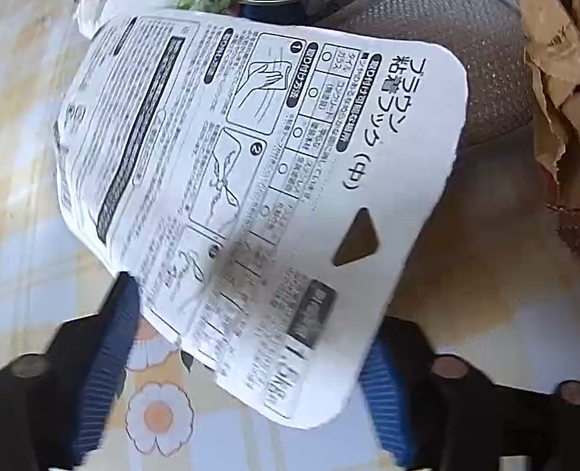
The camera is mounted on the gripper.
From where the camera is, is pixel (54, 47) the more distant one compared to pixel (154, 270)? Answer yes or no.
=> Yes
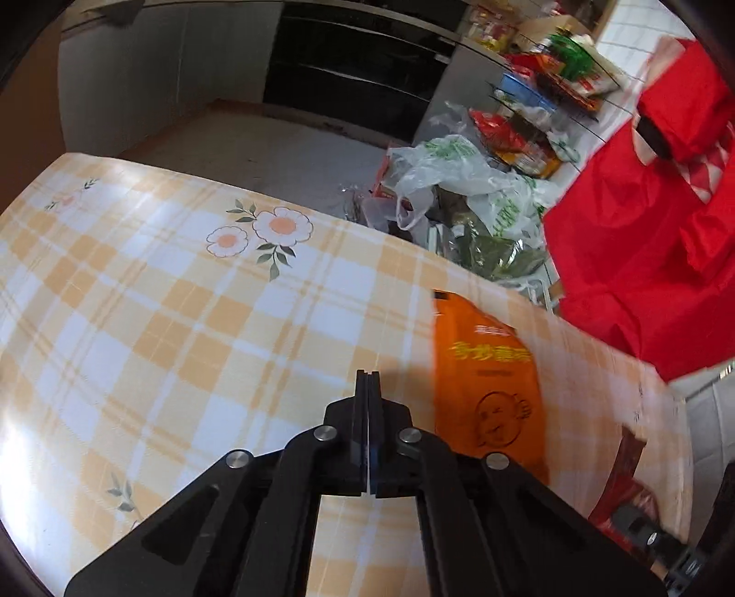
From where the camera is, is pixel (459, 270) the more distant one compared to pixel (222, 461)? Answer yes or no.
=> Yes
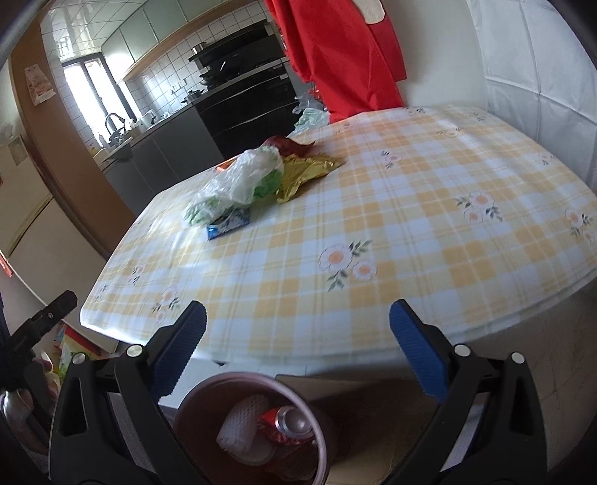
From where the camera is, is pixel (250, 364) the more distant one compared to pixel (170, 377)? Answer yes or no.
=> Yes
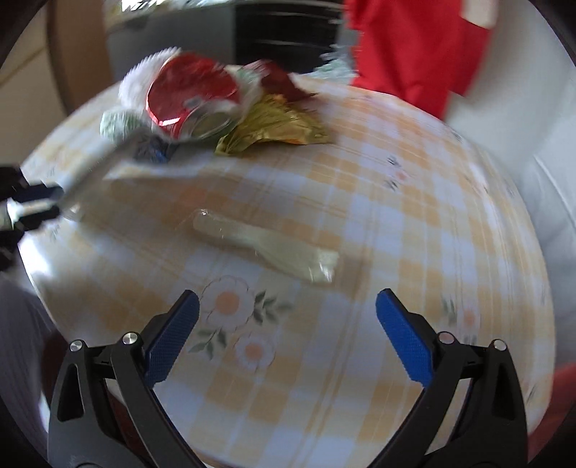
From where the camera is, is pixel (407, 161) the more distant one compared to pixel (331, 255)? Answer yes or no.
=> Yes
